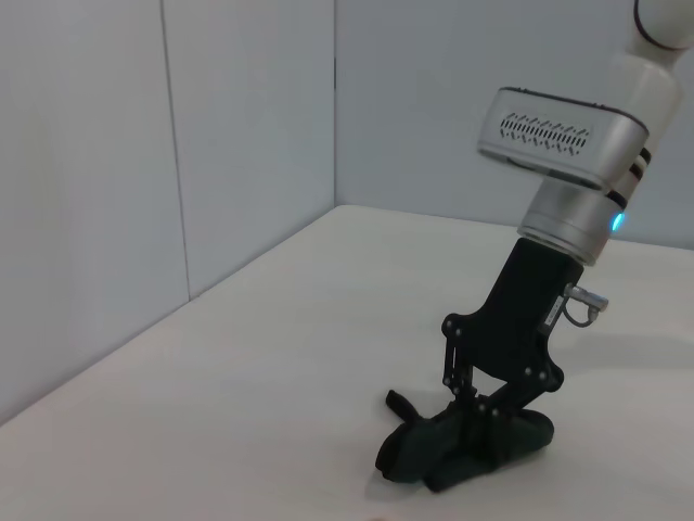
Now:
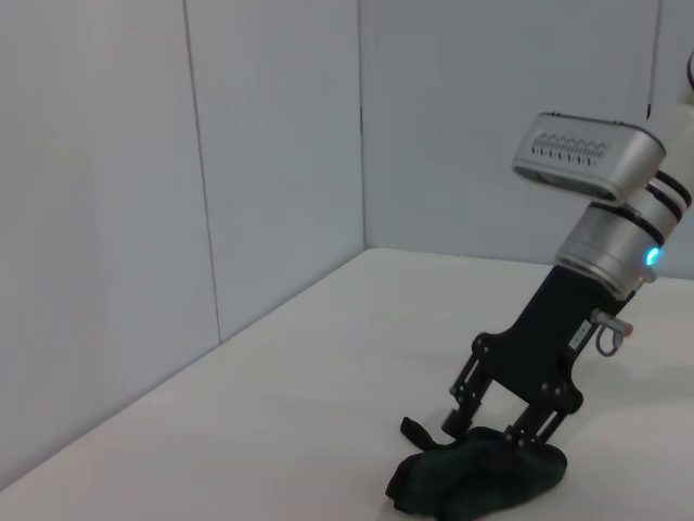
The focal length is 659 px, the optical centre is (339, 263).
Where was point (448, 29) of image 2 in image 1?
out of view
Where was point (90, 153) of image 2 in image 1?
[56, 102]
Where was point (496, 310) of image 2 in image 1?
[465, 271]
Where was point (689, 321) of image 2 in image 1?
[651, 286]
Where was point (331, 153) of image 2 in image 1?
[304, 107]
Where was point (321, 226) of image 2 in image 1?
[292, 182]
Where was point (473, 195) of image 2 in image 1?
[445, 155]
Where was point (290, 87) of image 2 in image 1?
[264, 36]
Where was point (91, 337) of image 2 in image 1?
[58, 293]
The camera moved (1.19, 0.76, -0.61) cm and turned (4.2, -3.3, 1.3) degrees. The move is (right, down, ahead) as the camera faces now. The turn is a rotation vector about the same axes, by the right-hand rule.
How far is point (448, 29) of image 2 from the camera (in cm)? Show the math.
Same point in image 1: out of view, so can't triangulate
Estimated depth ≈ 89.7 cm
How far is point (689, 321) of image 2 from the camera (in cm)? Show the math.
Same point in image 1: (651, 286)
Lens distortion: small
With the camera's turn undone = (651, 286) rotated by (-4.2, 3.3, -1.3) degrees = (702, 328)
Shift in x = 702 - 689 = 13 px
Pixels from centre = 702 - 339 = 363 px
Depth = (focal length · move right - pixels from centre · move ahead) / shift = (659 · 1.19 - 363 · (-0.61)) / 13 = (784.21 - (-221.43)) / 13 = 1005.64 / 13 = 77.4 cm
